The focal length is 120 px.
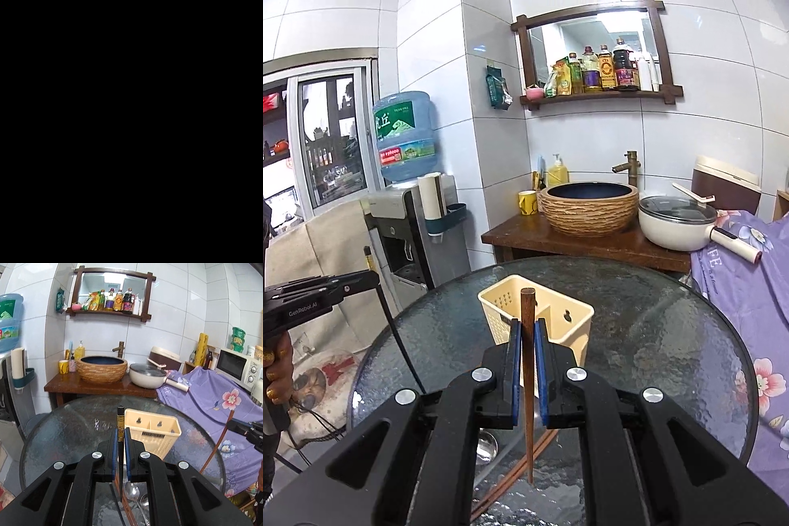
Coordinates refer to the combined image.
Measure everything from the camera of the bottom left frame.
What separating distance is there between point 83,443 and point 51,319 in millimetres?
839

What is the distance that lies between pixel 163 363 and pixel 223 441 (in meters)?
0.765

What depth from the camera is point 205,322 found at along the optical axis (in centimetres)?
111.7

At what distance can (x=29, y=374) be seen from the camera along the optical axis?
57.3 cm

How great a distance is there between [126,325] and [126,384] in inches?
23.10

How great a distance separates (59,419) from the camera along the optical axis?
0.460 meters

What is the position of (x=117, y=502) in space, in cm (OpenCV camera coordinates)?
(-2.9, 26.7, 21.9)

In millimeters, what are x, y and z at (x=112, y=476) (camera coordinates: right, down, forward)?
(-11, 50, 63)

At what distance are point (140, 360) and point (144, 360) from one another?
1.46 inches

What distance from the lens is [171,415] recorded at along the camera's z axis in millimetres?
636

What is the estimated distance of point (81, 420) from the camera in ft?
1.597

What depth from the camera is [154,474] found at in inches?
2.35

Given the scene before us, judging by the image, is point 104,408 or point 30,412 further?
point 30,412

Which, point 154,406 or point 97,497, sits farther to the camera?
point 154,406

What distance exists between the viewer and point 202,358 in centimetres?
111.0

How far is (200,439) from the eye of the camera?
1.588 ft

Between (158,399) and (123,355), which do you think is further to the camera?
(123,355)

